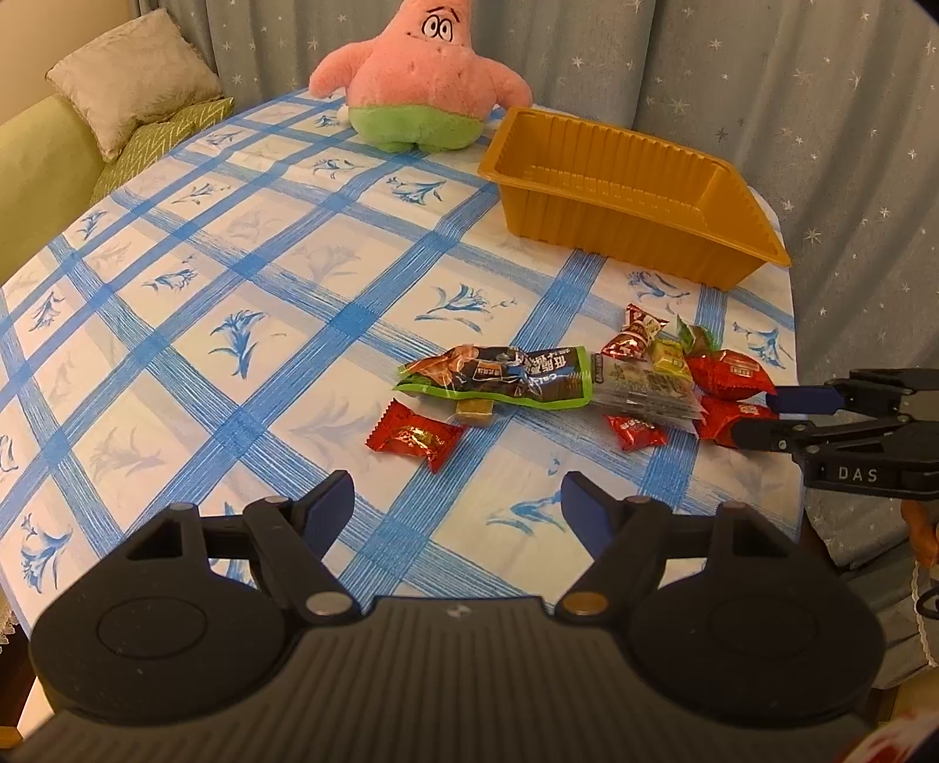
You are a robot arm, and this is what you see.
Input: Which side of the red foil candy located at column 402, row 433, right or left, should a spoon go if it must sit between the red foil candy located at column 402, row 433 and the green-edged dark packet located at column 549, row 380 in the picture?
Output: right
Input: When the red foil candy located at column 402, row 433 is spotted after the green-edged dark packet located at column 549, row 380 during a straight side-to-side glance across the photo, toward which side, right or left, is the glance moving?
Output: left
